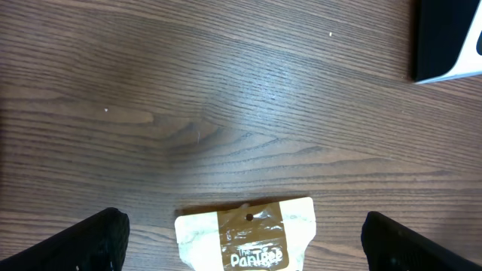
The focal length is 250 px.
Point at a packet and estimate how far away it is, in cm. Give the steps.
Location: (251, 238)
Opposite edges: (179, 252), (315, 232)
Size in pixels = sqrt((315 - 179)^2 + (252 - 232)^2) = 137 px
True size ≈ 15.9 cm
Distance = focal length * true size / size in pixels = 250 * 15.9 / 137 = 29.0 cm
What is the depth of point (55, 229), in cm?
25.0
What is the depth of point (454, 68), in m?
0.224
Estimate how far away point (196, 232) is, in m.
0.266
